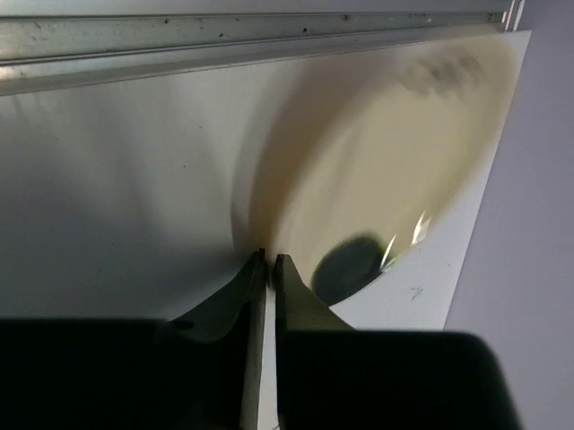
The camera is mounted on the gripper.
* **line length the spot at pixel column 528, row 185 to the spot at pixel column 153, row 185 (cm):** 45.4
* **camera-nearest of the spot at pixel column 207, row 319 and the cream plate at column 395, row 161:** spot at pixel column 207, row 319
* **range to the spot at pixel column 400, row 144 (cm):** 22.1
